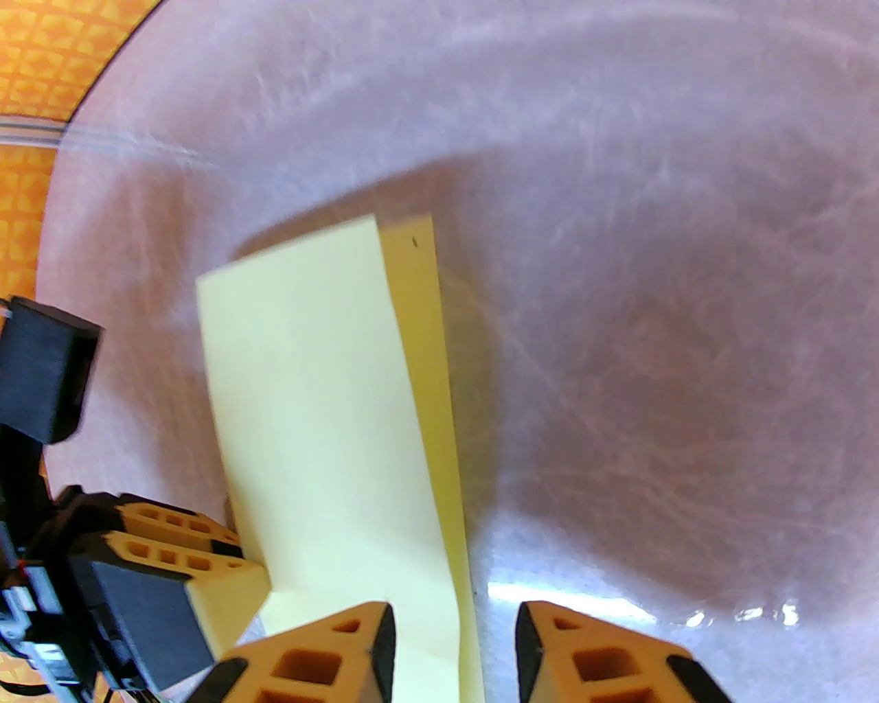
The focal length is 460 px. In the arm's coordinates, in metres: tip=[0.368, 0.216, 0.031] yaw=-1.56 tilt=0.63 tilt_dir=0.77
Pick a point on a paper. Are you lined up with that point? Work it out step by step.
Paper: pixel (316, 416)
Going straight down, the gripper lands at: (503, 558)
Gap right in the picture ≈ -0.058 m
Gap up in the picture ≈ 0.036 m
Picture right, in the arm's axes = (cos(yaw), sin(yaw)) = (cos(-1.56), sin(-1.56)) = (0.011, -1.000)
Picture up, in the arm's axes = (-sin(yaw), cos(yaw)) = (1.000, 0.011)
Move = gap right × picture right + gap up × picture up = -0.058 × (0.011, -1.000) + 0.036 × (1.000, 0.011) = (0.035, 0.058) m
Target = tip + move = (0.368, 0.216) + (0.035, 0.058) = (0.403, 0.274) m
Length of the move = √(0.035² + 0.058²) = 0.068 m
Lined up (within 0.02 m)? 0.068 ≥ 0.02, so no
